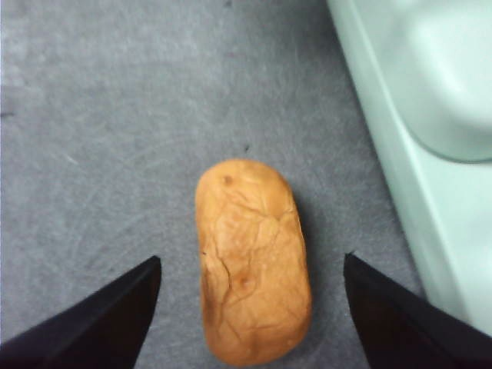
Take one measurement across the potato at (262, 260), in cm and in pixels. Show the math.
Actual size: about 4.5 cm
Opposite edges: (200, 265), (305, 257)
Size in pixels = sqrt((305 - 200)^2 + (265 - 257)^2) = 105 px
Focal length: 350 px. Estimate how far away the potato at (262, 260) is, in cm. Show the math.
Distance from the camera = focal length * actual size / size in pixels = 350 * 4.5 / 105 = 15.0 cm
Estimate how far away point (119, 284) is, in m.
0.099
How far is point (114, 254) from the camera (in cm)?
18.7
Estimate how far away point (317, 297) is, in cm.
18.6
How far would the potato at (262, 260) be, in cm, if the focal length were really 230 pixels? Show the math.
Distance from the camera = focal length * actual size / size in pixels = 230 * 4.5 / 105 = 9.9 cm
